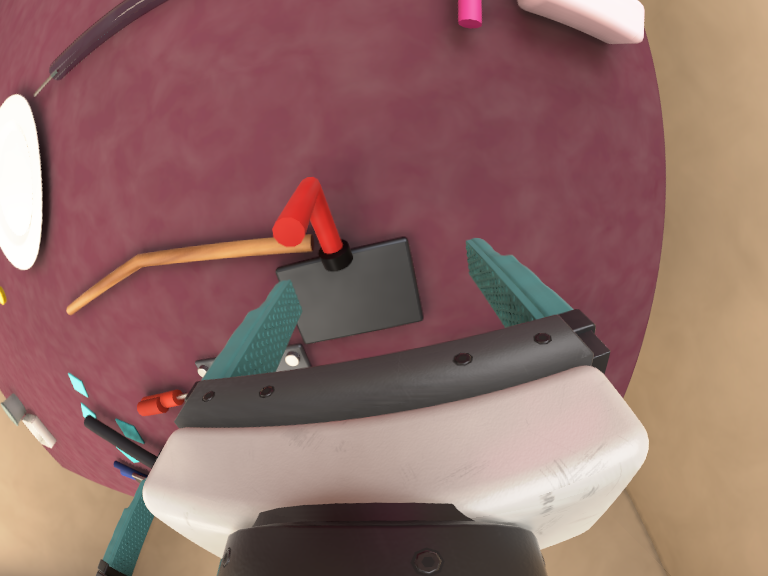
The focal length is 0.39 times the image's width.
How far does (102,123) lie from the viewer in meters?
0.197

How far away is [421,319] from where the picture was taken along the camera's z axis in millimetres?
299

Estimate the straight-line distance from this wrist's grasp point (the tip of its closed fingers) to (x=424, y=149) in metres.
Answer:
0.130

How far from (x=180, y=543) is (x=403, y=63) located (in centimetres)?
320.3

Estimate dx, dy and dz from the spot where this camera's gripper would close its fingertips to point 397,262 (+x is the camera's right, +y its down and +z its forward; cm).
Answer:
(1.5, -1.6, 8.7)

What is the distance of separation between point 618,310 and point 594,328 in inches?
13.69

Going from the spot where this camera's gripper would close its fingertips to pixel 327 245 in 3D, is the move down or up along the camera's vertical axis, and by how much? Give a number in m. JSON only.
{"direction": "up", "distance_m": 0.028}

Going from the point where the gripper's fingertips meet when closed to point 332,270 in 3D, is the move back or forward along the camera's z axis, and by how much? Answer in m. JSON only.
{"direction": "forward", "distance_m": 0.069}

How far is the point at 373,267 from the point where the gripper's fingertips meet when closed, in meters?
0.089

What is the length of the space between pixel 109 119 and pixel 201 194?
17.0 centimetres

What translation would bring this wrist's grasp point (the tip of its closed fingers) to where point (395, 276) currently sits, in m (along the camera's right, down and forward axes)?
(0.013, -0.004, 0.092)

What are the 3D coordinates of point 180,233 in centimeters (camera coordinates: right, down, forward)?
(-21.3, -5.7, 26.2)

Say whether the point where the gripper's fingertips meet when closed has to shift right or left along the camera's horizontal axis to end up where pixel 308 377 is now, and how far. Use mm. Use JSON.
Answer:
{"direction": "left", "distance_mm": 17}

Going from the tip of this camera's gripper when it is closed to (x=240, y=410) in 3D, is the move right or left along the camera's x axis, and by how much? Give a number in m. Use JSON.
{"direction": "left", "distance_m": 0.034}

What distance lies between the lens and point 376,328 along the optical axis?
0.990 ft

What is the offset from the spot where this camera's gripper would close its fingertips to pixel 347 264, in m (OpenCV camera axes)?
(-0.029, -0.013, 0.070)

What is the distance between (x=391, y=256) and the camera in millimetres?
270

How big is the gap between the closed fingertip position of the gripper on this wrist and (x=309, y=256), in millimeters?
118

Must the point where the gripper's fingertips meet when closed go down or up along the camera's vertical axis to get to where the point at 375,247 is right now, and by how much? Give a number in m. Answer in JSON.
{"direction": "up", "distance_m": 0.029}

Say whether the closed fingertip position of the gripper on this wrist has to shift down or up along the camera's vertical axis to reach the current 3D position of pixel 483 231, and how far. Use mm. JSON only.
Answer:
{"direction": "up", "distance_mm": 47}
